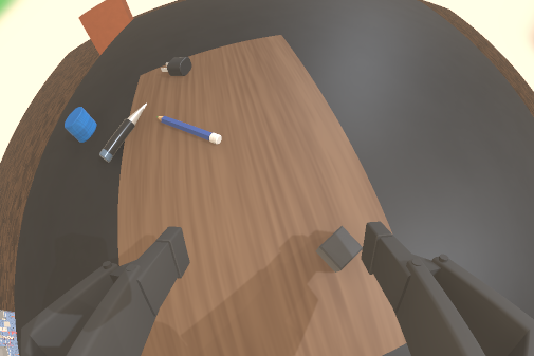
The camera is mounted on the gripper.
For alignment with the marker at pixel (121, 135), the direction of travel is left.
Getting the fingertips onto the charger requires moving thirteen centimetres left, fifteen centimetres up and eighteen centimetres forward.
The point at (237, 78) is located twenty-two centimetres from the end effector's fingertips.
